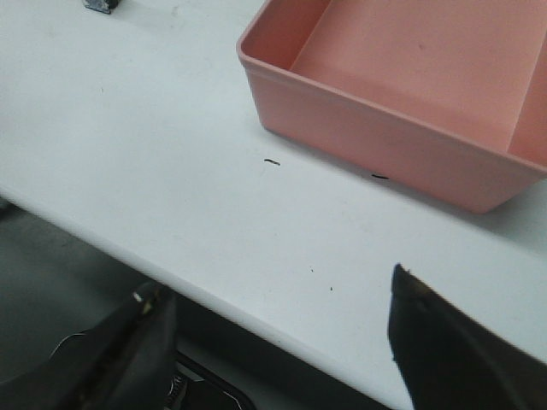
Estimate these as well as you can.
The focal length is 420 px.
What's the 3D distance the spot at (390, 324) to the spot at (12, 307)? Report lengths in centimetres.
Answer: 127.9
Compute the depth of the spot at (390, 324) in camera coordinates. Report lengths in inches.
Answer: 4.5
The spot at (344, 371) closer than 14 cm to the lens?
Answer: No
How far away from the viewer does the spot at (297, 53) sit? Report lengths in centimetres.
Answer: 43.1
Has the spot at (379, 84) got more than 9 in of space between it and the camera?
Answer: Yes
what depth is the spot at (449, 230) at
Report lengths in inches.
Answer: 14.0
